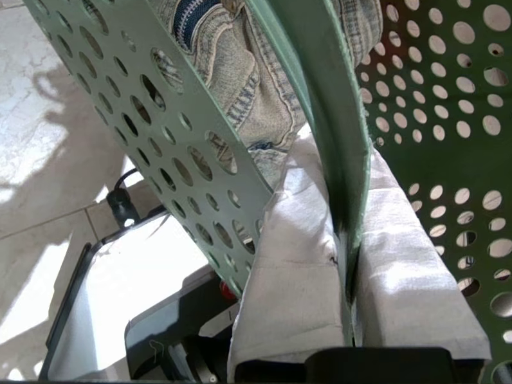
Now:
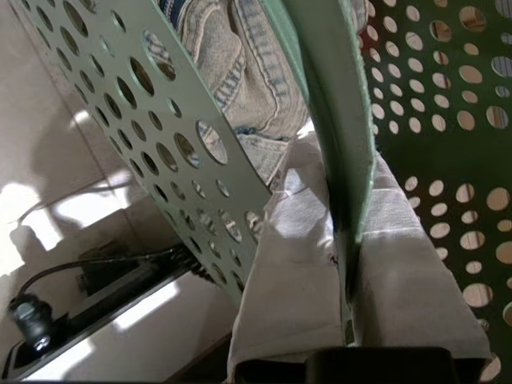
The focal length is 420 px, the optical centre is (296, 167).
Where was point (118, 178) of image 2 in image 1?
hidden
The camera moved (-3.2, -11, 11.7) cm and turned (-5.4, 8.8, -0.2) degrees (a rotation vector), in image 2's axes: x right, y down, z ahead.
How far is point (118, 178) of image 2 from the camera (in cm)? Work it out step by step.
Match in image 1: hidden, so can't triangulate
Depth by eye ≈ 62.7 cm
